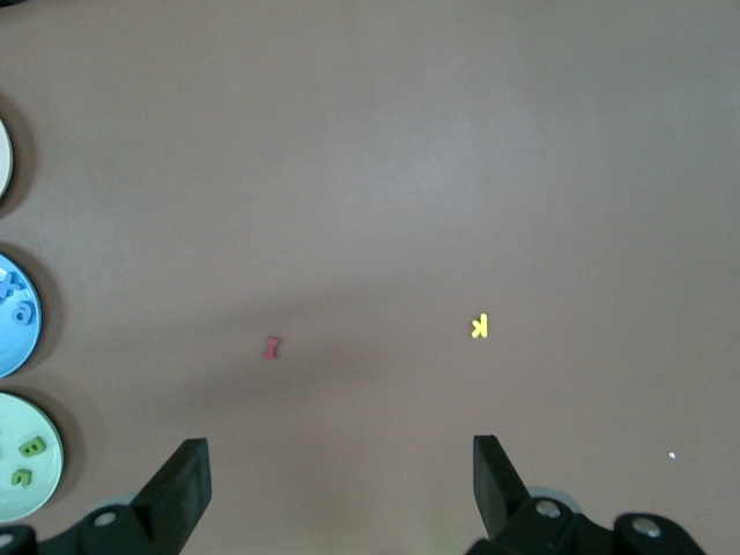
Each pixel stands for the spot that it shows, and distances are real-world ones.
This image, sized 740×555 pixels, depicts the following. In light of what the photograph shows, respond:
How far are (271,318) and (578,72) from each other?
0.55 metres

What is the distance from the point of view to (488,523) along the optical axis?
0.13 metres

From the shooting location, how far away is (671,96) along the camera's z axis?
0.60 meters

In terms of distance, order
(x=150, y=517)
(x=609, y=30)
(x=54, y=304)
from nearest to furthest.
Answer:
(x=150, y=517) < (x=609, y=30) < (x=54, y=304)

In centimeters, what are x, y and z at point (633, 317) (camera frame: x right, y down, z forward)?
(37.9, 5.5, 64.6)

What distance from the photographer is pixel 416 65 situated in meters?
0.60

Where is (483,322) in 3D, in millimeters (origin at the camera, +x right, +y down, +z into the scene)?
(161, 62, 647)

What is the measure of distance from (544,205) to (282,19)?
436 mm

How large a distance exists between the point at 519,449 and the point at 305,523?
349mm

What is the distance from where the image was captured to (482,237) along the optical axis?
0.63m

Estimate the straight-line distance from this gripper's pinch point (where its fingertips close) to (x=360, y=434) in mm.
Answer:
536

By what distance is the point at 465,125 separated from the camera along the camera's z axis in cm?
61.1

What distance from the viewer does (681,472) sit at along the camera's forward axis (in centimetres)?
68.0

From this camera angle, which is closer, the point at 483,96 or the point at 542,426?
the point at 483,96

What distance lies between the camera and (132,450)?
67.6 centimetres

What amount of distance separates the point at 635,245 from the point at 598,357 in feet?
0.56

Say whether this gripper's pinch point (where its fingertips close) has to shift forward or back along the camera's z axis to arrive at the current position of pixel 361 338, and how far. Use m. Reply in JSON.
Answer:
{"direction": "forward", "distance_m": 0.487}

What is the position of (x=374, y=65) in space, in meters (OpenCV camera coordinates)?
(0.002, -0.288, 0.600)

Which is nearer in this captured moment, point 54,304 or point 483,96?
point 483,96

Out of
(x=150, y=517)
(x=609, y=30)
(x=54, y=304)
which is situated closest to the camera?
(x=150, y=517)

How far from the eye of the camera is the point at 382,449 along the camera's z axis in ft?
2.21

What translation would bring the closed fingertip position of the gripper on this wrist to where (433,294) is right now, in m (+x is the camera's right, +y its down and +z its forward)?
(0.097, -0.038, 0.478)

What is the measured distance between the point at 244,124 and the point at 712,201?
0.66 meters

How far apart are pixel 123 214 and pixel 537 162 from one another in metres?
0.58

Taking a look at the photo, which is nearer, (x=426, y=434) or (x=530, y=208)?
(x=530, y=208)

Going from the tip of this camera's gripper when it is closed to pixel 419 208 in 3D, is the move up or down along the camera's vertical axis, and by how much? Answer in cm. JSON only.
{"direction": "up", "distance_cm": 15.8}

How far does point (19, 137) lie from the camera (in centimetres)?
61.3
